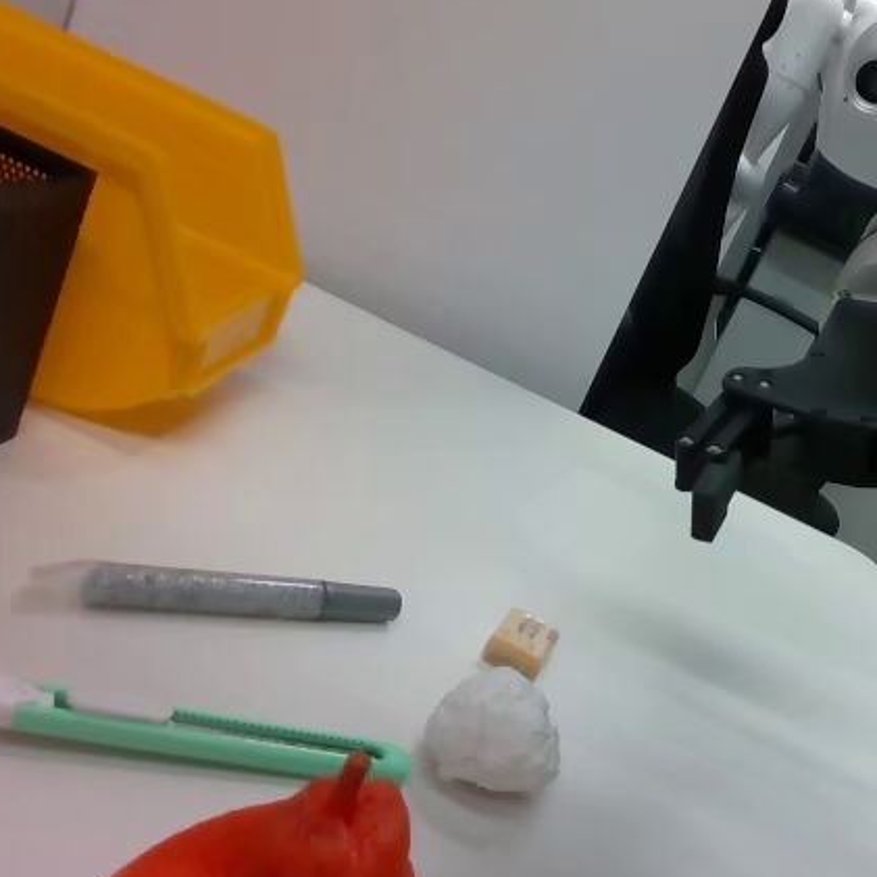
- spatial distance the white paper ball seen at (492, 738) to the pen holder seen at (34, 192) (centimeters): 23.5
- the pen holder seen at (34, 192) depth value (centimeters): 42.3
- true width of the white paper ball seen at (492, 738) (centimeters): 4.2
